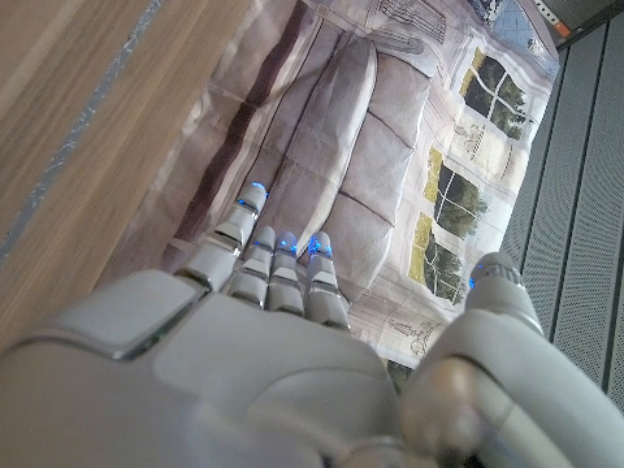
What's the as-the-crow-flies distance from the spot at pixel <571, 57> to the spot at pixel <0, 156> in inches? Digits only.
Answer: 103.7
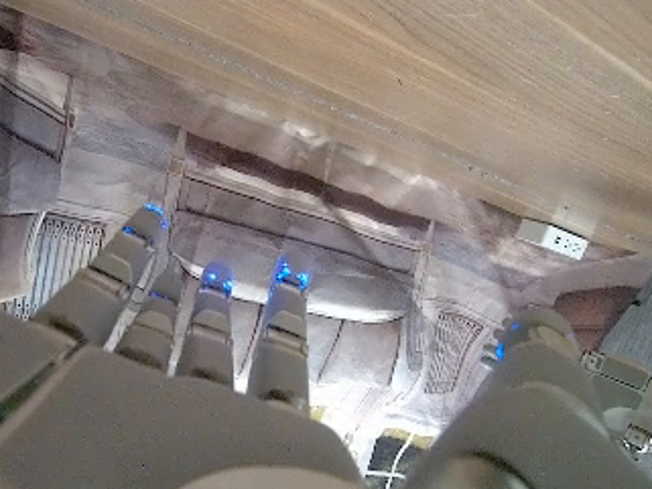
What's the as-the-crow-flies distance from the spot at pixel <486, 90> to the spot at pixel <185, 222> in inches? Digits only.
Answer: 20.7
